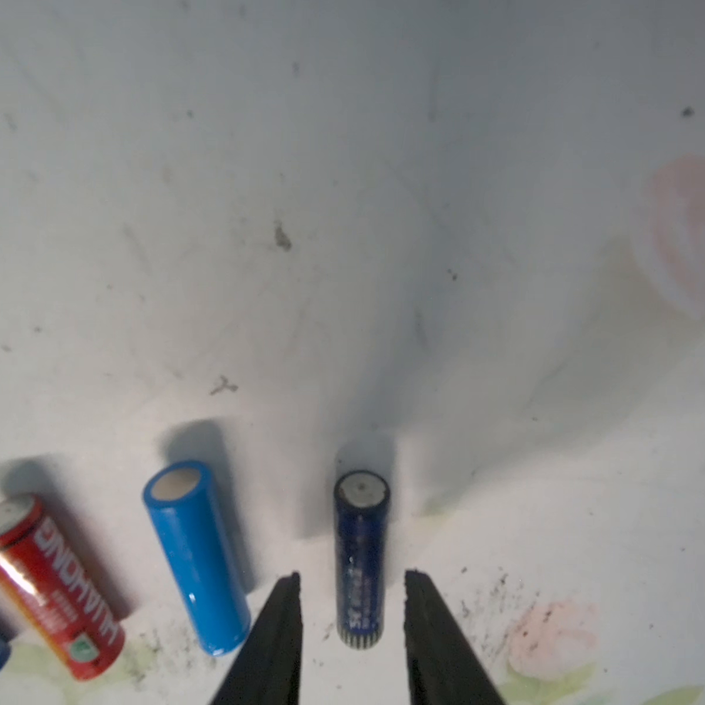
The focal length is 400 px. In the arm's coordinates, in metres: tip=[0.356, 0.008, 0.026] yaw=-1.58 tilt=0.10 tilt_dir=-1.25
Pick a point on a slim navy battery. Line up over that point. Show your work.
Slim navy battery: at (359, 556)
Going straight down, the gripper lands at: (342, 578)
Error right in the image ≈ 0.004 m
Error up in the image ≈ 0.007 m
Image right, in the arm's axes = (cos(yaw), sin(yaw)) = (cos(-1.58), sin(-1.58)) = (-0.009, -1.000)
Image up, in the arm's axes = (-sin(yaw), cos(yaw)) = (1.000, -0.009)
Move = error right × image right + error up × image up = 0.004 × (-0.009, -1.000) + 0.007 × (1.000, -0.009) = (0.007, -0.004) m
Goal = tip + move = (0.356, 0.008) + (0.007, -0.004) = (0.363, 0.004) m
Length of the move = √(0.007² + (-0.004)²) = 0.008 m
Lined up before the move (within 0.02 m)? 0.008 < 0.02, so yes
